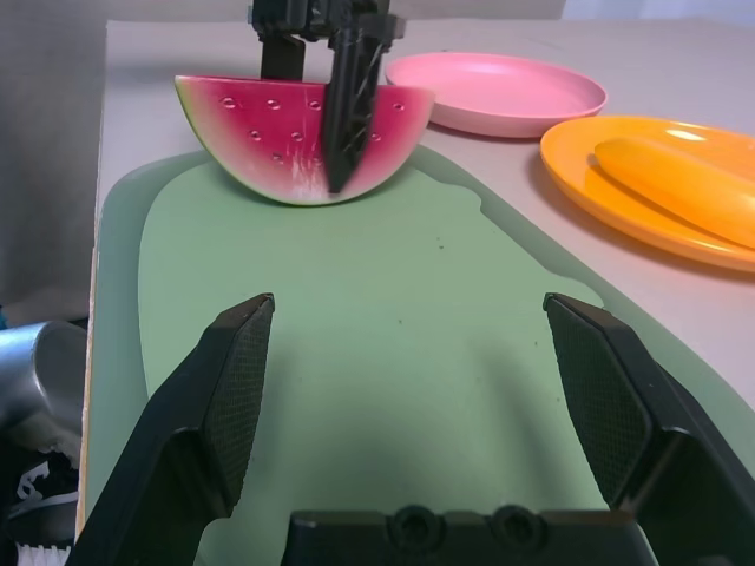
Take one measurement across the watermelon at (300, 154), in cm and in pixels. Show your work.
True span ≈ 6.5 cm
Edges: (298, 204), (305, 83)
Span in the image = √((305 - 298)² + (204 - 83)²) = 121 px
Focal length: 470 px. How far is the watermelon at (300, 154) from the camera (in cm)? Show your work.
Depth = focal length · true span / span in the image = 470 · 6.5 / 121 = 25.2 cm
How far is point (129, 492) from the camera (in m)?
0.067
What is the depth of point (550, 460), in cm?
15.7
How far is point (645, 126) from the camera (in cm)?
35.7
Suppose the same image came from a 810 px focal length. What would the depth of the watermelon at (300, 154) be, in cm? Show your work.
Depth = focal length · true span / span in the image = 810 · 6.5 / 121 = 43.5 cm
